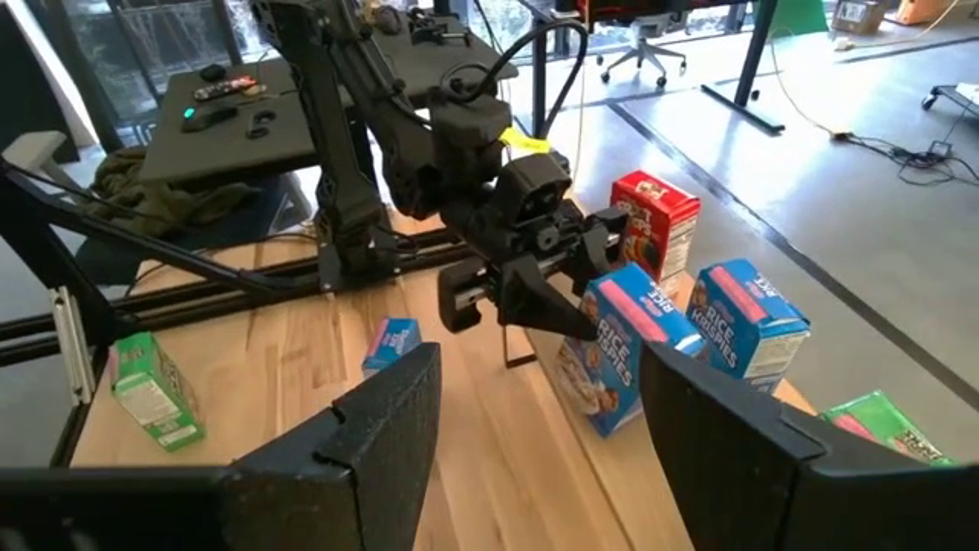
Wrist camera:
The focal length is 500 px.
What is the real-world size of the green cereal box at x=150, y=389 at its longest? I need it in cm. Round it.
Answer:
~14 cm
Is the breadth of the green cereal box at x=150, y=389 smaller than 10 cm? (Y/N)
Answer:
Y
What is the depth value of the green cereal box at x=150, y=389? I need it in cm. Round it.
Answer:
~51 cm
